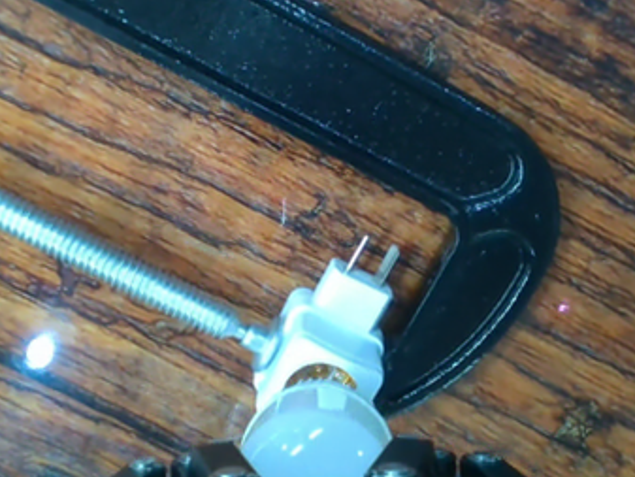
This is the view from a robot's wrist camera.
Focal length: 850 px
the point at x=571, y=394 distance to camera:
37.9 cm
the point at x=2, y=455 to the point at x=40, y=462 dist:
1.7 cm
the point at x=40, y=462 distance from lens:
38.7 cm
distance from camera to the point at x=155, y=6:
31.1 cm
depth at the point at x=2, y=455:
38.6 cm
